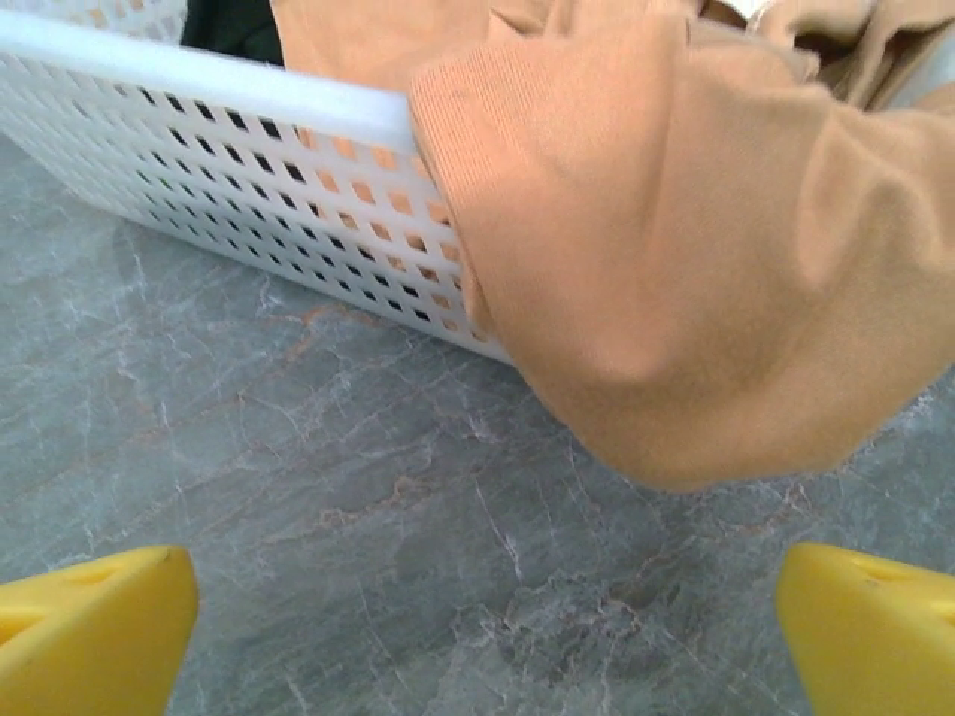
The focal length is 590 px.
lateral correction for the white lattice basket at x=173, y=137: 0.082 m left
lateral correction for the cloth at x=708, y=246: 0.027 m right
gripper advance to level with the white lattice basket: 0.094 m
gripper-frame vertical shift to the white lattice basket: 0.057 m up
